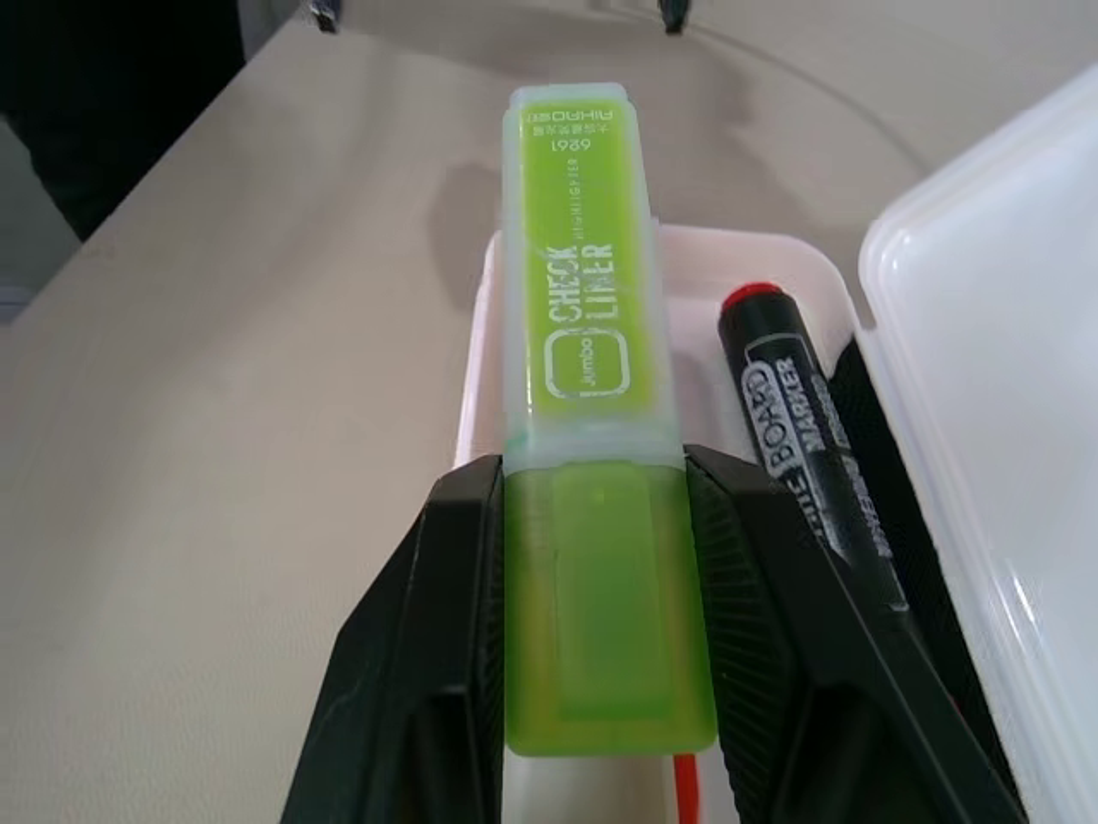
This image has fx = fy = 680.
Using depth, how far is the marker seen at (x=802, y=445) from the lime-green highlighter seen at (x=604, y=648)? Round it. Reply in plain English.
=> They're about 0.08 m apart.
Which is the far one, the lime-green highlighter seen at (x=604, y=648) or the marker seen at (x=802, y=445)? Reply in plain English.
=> My answer is the marker.
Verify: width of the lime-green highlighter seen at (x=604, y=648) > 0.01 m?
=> Yes
